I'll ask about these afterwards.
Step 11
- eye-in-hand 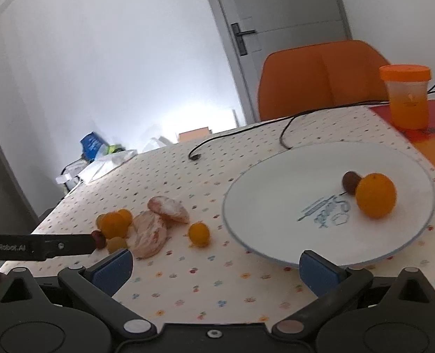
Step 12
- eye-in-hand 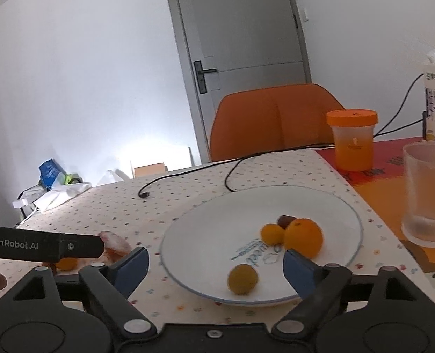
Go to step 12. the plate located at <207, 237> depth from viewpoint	11.8 inches
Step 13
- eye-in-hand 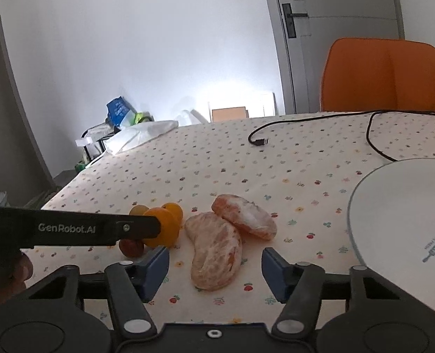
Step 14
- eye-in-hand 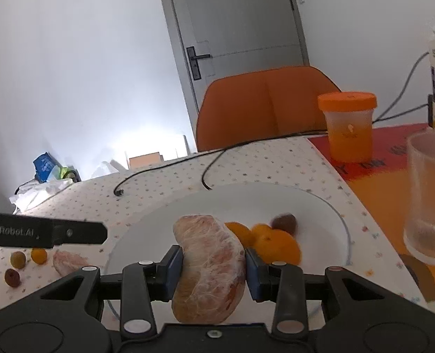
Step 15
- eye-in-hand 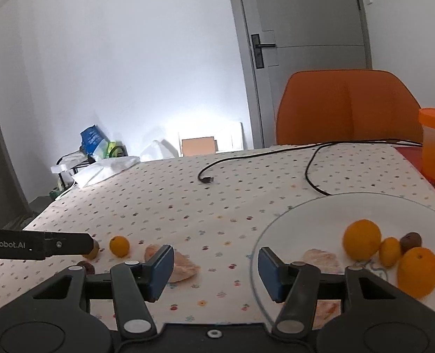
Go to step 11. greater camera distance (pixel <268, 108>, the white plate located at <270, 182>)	pixel <268, 108>
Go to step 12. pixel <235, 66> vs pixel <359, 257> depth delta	56.8 inches
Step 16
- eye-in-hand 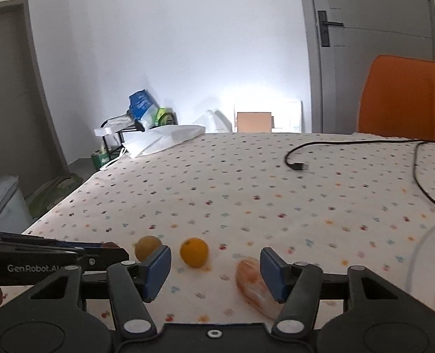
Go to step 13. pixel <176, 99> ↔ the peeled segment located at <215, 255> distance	70.1 inches
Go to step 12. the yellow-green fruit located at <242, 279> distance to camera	8.1 inches
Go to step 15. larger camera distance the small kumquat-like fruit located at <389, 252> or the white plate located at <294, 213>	the white plate
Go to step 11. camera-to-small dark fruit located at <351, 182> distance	9.6 inches
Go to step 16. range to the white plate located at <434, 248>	5.5 inches
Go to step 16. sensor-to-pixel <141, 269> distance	3.6 inches
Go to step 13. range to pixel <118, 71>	71.8 inches
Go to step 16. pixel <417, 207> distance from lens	9.0 inches
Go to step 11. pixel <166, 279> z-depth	9.1 inches
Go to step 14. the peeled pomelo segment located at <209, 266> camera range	4.6 inches
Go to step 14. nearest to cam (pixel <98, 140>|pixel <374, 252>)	pixel <374, 252>
